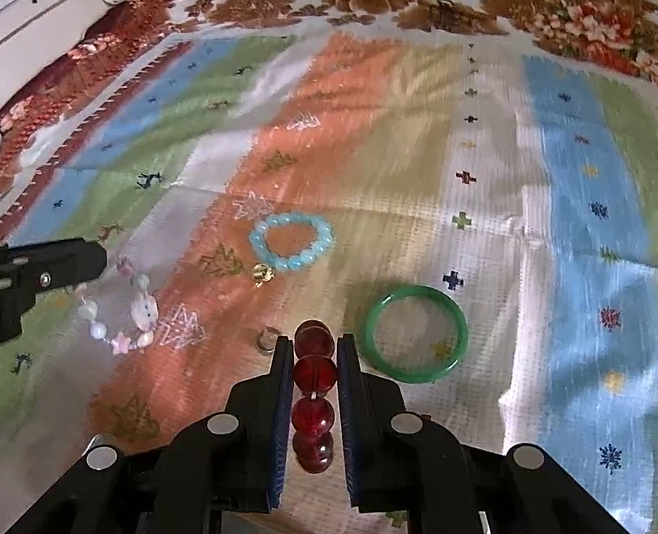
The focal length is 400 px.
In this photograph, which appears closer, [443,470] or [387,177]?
[443,470]

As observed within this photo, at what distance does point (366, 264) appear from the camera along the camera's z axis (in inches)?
12.25

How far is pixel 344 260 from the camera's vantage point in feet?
1.041

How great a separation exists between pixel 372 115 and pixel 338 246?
20.0cm

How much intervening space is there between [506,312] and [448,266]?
60 mm

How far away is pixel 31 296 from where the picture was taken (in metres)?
0.119

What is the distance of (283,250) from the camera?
33.1cm

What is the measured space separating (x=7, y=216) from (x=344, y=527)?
570 millimetres

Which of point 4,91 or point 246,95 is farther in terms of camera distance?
point 4,91

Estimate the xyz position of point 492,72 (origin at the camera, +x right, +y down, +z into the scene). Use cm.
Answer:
(23.6, -27.8, 48.1)

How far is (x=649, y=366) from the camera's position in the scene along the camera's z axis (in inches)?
8.96

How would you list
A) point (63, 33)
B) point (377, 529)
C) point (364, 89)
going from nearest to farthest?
point (377, 529) → point (364, 89) → point (63, 33)

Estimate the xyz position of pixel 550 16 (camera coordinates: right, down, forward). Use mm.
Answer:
(449, -500, 580)

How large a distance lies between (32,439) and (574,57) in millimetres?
879

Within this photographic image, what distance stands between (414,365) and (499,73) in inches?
17.67

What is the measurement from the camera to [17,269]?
110mm

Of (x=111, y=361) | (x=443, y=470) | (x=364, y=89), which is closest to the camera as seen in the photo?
(x=443, y=470)

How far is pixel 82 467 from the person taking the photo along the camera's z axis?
0.188 feet

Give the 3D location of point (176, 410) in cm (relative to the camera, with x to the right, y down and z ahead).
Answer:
(-10.9, 10.4, 25.5)

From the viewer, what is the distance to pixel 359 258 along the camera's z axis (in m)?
0.316

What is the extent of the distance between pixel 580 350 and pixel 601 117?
1.180ft

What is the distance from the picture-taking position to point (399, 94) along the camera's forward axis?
46.2 centimetres

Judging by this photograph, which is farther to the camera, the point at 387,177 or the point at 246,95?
the point at 246,95
